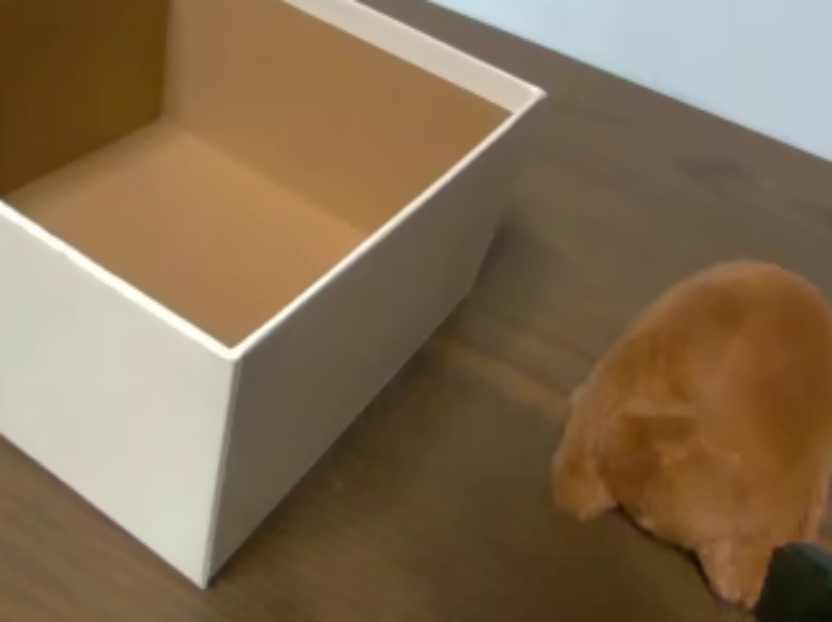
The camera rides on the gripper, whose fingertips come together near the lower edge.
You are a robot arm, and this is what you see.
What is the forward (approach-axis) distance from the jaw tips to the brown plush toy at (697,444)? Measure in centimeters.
Along the tool axis, the brown plush toy at (697,444) sits beyond the tool tip by 14.3 centimeters.
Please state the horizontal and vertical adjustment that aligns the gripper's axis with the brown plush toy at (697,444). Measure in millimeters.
Aligning the claw with the brown plush toy at (697,444) in the end effector's frame takes 102 millimeters to the right and 77 millimeters down.
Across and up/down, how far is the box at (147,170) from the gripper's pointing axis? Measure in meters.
Aligning the claw with the box at (147,170) in the gripper's own frame takes 0.103 meters to the left and 0.037 meters down.
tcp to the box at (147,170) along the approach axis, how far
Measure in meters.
The forward distance from the fingertips along the tool axis to the box at (147,170) is 0.305 meters.
